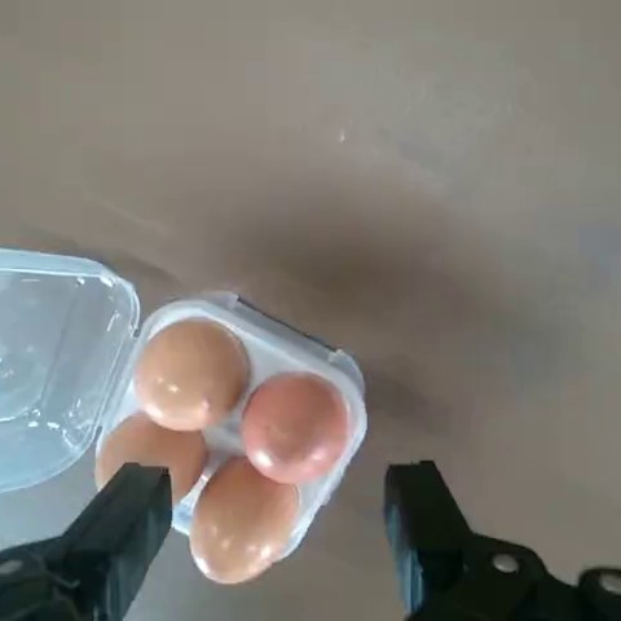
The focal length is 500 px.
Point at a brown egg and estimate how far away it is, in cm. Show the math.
Location: (245, 511)
Edge pixels: (198, 501), (282, 550)
Apparent span = sqrt((282 - 198)**2 + (550 - 501)**2) = 97 px
Actual span ~ 4.1 cm
Distance from the camera = focal length * actual span / apparent span = 500 * 4.1 / 97 = 21.1 cm
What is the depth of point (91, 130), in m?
0.223
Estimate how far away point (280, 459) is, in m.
0.189
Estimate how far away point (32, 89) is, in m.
0.223
